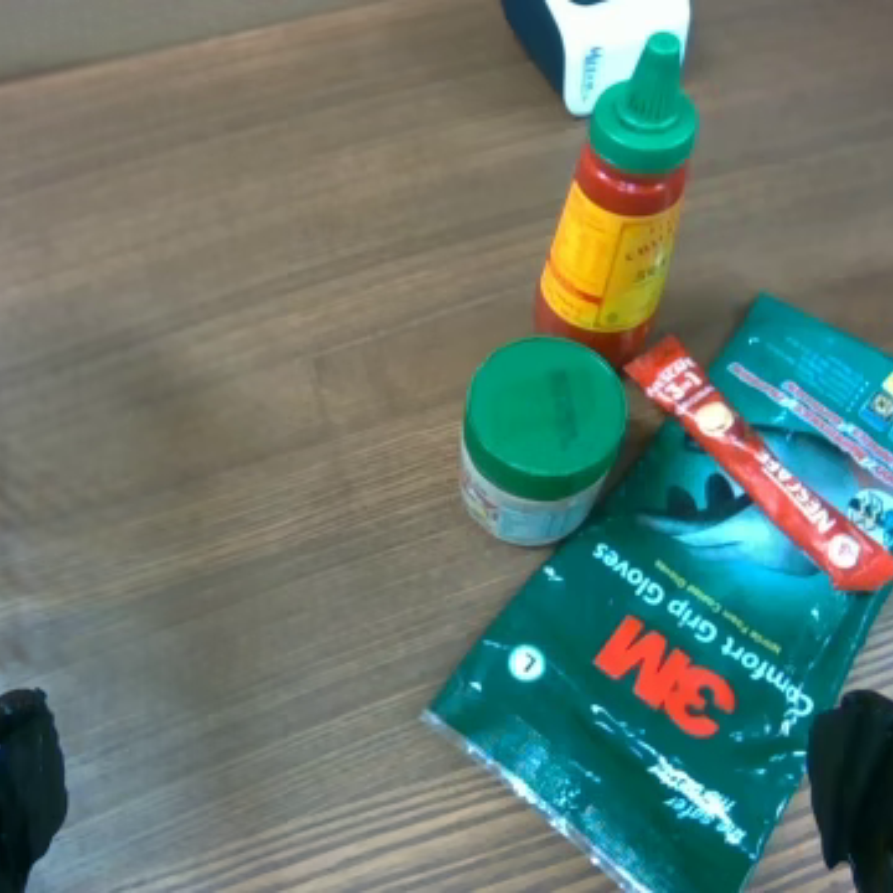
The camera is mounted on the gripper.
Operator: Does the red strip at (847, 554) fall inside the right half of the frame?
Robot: yes
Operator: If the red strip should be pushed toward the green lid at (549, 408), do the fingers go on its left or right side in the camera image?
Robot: right
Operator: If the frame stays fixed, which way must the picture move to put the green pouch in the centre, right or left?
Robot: left
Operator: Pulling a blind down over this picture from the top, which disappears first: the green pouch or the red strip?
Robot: the red strip
